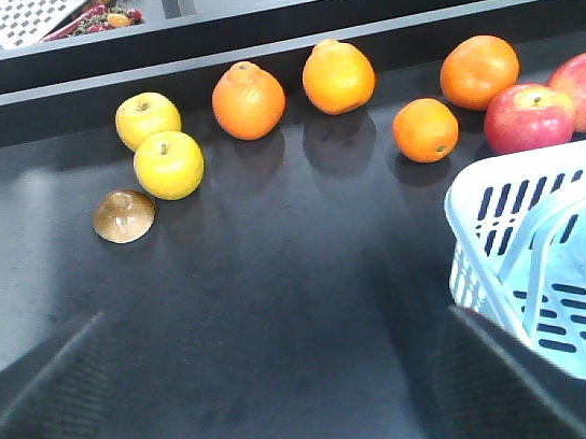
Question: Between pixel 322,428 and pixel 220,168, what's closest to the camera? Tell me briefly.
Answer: From the camera's viewpoint, the closer of pixel 322,428 and pixel 220,168 is pixel 322,428.

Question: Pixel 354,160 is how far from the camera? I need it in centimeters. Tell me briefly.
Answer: Pixel 354,160 sits 68.0 cm from the camera.

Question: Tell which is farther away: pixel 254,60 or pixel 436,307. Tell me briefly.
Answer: Looking at pixel 254,60 and pixel 436,307, the one further back is pixel 254,60.

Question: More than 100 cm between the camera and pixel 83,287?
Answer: No.

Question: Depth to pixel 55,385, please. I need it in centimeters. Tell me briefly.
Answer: Pixel 55,385 is at a depth of 9.0 cm.

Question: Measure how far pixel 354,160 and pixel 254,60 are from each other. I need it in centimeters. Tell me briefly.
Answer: Measured point to point, pixel 354,160 and pixel 254,60 are 19.6 cm apart.

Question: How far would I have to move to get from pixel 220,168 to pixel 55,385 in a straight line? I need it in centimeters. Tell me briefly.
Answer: Straight-line distance, pixel 220,168 to pixel 55,385: 60.5 cm.

